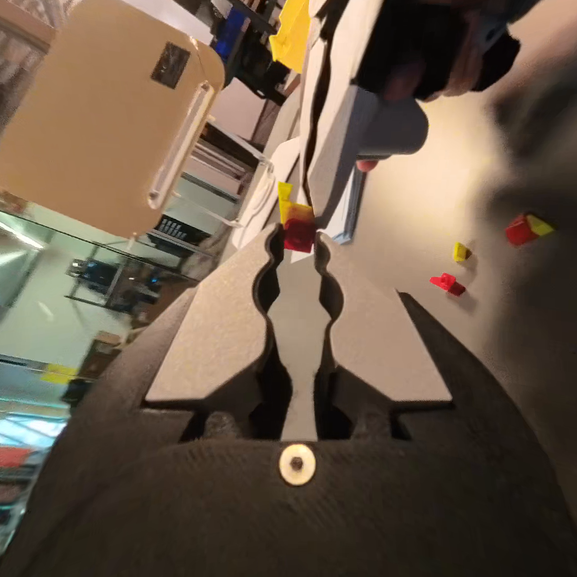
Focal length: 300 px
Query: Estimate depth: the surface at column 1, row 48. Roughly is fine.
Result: 8 ft
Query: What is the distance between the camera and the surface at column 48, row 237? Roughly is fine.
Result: 17 ft
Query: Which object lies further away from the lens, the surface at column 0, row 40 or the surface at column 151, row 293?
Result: the surface at column 151, row 293
